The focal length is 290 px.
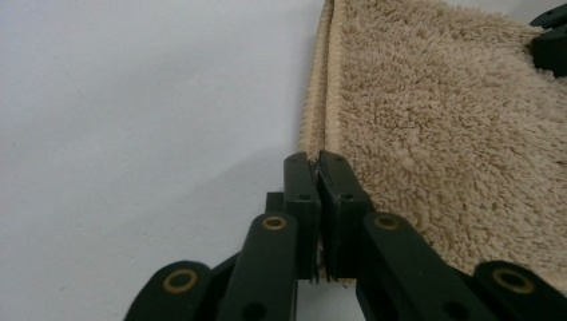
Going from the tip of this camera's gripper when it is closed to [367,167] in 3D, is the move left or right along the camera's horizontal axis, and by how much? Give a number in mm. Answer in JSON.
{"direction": "right", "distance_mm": 20}

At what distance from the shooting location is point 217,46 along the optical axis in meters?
0.14

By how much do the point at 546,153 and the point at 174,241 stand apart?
149 millimetres

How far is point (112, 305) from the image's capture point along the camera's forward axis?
9.4 centimetres

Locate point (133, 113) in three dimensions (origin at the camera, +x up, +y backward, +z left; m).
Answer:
(0.020, -0.121, 0.063)

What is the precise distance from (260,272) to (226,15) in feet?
0.44

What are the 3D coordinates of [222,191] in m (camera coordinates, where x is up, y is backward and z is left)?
(-0.012, -0.113, 0.024)

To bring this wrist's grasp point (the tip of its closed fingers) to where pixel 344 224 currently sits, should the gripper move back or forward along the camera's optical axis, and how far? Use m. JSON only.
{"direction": "back", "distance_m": 0.041}

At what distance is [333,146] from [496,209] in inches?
2.43

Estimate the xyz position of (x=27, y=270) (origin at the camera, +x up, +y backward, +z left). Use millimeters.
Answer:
(-36, -95, 85)

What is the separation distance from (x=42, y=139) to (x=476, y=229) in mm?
164

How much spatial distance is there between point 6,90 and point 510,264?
178 mm

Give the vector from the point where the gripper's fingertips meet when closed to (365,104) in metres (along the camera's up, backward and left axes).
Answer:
(0.030, -0.002, -0.023)

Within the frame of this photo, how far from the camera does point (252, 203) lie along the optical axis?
0.11 metres

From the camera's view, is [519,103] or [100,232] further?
[519,103]

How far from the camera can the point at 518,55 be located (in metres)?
0.14

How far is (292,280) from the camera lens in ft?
0.17

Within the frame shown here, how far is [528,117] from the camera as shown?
0.12 meters

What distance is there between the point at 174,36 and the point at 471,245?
151mm

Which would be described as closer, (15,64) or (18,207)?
(18,207)

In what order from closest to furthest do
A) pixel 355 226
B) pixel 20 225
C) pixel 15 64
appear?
pixel 355 226 → pixel 20 225 → pixel 15 64

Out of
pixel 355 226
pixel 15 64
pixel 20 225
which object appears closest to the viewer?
pixel 355 226

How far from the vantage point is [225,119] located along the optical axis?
0.12m

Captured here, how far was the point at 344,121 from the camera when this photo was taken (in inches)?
4.31

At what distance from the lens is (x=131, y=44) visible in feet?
0.44

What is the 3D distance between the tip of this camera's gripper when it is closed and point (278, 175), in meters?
0.01

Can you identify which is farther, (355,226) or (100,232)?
(100,232)
